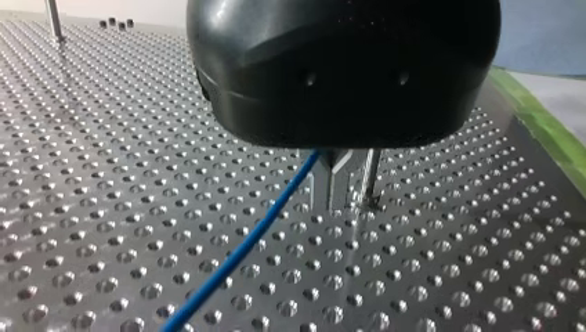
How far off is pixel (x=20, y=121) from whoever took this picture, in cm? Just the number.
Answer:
32.4
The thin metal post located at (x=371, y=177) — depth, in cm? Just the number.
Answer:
25.8
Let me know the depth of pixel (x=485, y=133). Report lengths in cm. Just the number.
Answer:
38.6
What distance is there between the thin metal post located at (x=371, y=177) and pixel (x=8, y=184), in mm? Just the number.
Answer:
216
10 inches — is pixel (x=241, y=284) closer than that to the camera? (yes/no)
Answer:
yes
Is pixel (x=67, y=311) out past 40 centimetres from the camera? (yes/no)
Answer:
no
